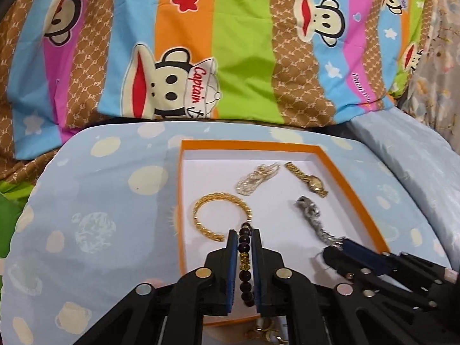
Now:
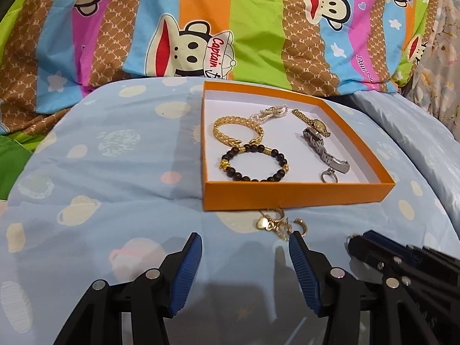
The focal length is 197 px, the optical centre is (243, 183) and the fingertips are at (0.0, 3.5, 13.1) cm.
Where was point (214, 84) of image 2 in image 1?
[193, 142]
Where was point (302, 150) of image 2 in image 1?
[296, 226]
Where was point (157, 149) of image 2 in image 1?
[134, 245]
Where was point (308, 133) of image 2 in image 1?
[302, 203]
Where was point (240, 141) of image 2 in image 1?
[222, 233]
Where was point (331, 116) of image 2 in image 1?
[329, 167]
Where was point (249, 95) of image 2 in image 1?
[235, 151]
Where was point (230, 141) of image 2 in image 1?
[212, 233]
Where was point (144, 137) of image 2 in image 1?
[119, 227]
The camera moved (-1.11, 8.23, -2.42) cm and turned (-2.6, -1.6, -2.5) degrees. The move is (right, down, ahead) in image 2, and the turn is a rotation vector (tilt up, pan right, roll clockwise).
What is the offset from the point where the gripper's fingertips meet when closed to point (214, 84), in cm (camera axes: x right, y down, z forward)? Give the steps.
Match in image 1: (193, 142)
Lens distortion: too large to triangulate
Estimated depth ≈ 26.3 cm
Right of the camera ≈ -4.3 cm
Down from the camera ≈ -14.8 cm
Offset = (right, down, depth) - fingertips = (-4.3, -14.8, 26.3) - (0.0, 3.5, 13.1) = (-4.3, -18.3, 13.2) cm
Between the fingers? no
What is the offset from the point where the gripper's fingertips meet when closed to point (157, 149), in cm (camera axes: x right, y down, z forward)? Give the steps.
Match in image 1: (134, 245)
Lens distortion: too large to triangulate
Estimated depth ≈ 18.6 cm
Right of the camera ≈ -8.8 cm
Down from the camera ≈ -3.6 cm
Offset = (right, down, depth) - fingertips = (-8.8, -3.6, 18.6) - (0.0, 3.5, 13.1) = (-8.8, -7.1, 5.5) cm
Between the fingers? no
